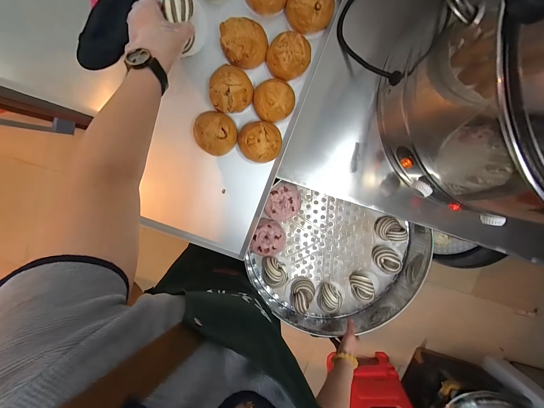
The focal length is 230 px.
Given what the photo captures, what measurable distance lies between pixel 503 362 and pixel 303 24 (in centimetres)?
217.3

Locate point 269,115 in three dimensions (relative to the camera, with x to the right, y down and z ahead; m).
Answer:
(-0.004, -0.180, 0.472)

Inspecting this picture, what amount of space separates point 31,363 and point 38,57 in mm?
665

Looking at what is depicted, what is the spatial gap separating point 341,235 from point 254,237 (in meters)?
0.27

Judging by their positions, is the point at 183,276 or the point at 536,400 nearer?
the point at 183,276

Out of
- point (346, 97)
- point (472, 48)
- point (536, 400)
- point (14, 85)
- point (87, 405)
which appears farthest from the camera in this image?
point (536, 400)

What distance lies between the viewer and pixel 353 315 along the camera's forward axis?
0.72m

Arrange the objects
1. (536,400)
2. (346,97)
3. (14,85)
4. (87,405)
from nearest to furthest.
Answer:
(87,405)
(14,85)
(346,97)
(536,400)

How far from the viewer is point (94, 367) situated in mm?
160

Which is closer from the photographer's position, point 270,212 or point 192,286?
point 192,286

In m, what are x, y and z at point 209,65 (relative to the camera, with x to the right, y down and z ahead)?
(-0.136, -0.299, 0.500)

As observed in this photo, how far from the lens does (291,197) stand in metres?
0.66

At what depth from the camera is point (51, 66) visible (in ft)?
1.70

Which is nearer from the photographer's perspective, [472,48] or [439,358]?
[472,48]

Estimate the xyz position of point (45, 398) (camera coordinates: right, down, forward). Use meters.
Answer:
(-0.132, 0.113, 0.134)

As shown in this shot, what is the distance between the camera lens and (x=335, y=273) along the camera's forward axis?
73.1 cm

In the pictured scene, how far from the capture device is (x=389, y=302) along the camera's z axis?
708 mm

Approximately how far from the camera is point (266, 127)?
0.47 m

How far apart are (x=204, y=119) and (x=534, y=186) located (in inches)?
19.60

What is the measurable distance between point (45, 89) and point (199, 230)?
0.47 meters

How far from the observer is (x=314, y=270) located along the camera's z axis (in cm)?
72.9

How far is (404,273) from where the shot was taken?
732 mm

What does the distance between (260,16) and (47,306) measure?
22.55 inches
